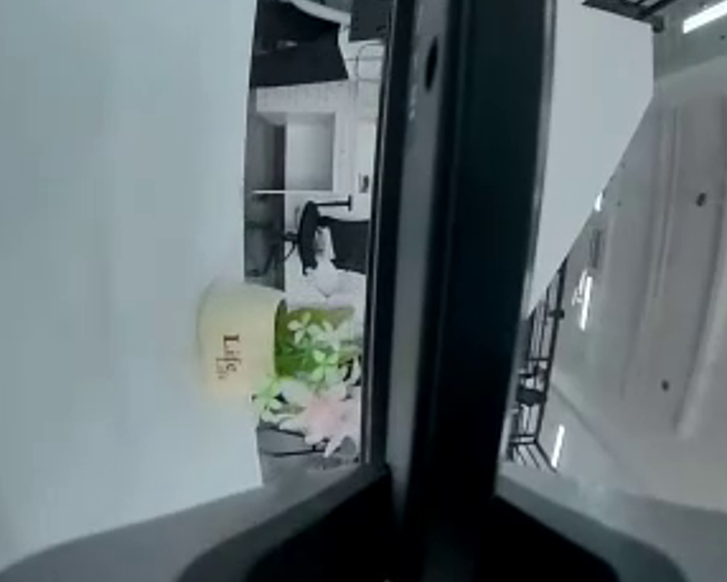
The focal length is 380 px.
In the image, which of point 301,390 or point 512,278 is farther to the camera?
point 301,390

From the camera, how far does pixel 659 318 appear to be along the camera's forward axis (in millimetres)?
5116

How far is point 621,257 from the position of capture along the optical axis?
598.3cm

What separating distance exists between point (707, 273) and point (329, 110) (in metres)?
5.515

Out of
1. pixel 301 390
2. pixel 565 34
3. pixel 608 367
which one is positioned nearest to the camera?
pixel 301 390

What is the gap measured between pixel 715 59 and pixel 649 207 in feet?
9.261

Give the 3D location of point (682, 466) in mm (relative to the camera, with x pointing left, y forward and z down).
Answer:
(-4677, 4352, 2737)

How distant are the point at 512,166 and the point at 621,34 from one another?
4.212 metres

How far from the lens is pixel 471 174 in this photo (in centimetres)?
6.4

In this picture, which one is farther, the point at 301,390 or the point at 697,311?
the point at 697,311

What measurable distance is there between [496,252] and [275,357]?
34.7 cm

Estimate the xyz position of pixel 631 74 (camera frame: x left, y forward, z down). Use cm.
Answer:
(-246.4, 273.9, -201.8)

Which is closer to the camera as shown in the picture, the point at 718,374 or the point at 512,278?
the point at 512,278

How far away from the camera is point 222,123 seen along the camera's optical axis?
0.400m

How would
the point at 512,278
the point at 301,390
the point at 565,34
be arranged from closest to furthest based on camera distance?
the point at 512,278 → the point at 301,390 → the point at 565,34

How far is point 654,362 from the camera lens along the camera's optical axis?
516.6 cm

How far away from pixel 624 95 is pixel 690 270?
11.133ft

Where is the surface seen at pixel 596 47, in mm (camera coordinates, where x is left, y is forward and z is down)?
(-2062, 2692, -2214)

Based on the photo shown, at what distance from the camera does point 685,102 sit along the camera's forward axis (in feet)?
13.847

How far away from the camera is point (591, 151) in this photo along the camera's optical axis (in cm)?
294.4

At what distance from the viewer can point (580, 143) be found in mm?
2930

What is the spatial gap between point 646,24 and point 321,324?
4.368m

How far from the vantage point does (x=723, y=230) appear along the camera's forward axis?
3.926 metres
